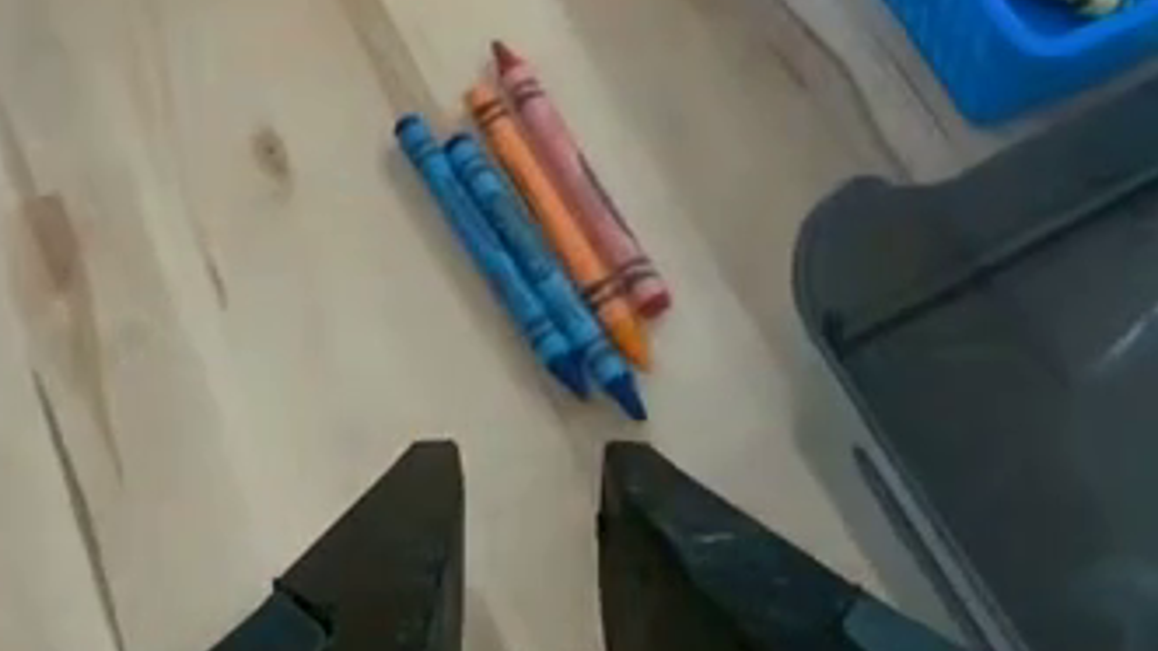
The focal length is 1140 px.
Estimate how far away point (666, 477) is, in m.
0.10
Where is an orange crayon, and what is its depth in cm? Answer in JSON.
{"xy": [565, 232], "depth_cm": 29.0}
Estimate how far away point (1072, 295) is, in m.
0.27
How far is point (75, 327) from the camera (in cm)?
31.0
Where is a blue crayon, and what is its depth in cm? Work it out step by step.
Location: (488, 183)
Edges: (455, 138), (641, 418)
Span in the image = √((641 - 455)² + (418 - 138)²) = 336 px
Real span ≈ 8.9 cm
Distance = focal length · real span / span in the image = 1140 · 8.9 / 336 = 30.2 cm
